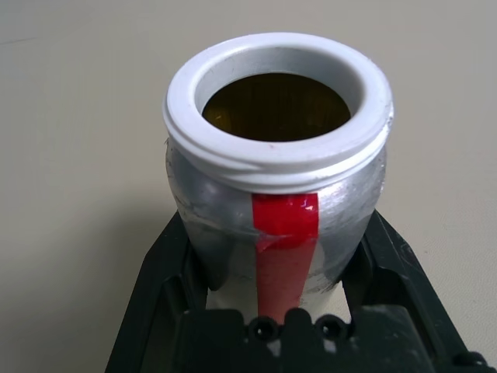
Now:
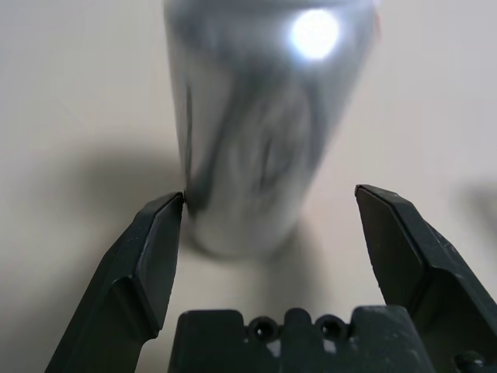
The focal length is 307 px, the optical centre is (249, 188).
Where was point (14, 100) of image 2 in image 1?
[67, 188]
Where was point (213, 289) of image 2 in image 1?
out of view
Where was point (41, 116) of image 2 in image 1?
[92, 208]
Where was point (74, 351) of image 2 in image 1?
on the gripper
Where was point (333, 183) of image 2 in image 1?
hidden
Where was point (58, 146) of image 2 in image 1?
[108, 246]
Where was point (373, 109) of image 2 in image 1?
[451, 192]
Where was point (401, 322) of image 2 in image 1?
on the gripper
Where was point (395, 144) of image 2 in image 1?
[482, 244]
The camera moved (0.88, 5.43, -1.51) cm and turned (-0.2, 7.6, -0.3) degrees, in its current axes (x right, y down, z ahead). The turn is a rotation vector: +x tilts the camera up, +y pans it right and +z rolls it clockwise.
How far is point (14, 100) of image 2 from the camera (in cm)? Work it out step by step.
In image 1: (67, 188)
Lens distortion: small
Corrected for the turn = (67, 188) rotated by (0.2, -7.6, 0.3) degrees = (7, 186)
Parallax in y = 186 - 100 = 86 px
Pixels from centre = 186 - 188 = -2 px
Depth = (focal length * move down - pixels from centre * move ahead) / parallax = (307 * 5.43 - (-2) * (-1.51)) / 86 = (1667.01 - 3.02) / 86 = 1663.99 / 86 = 19.3 cm
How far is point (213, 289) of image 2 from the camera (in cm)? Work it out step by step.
In image 1: out of view, so can't triangulate
Estimated depth ≈ 12.8 cm
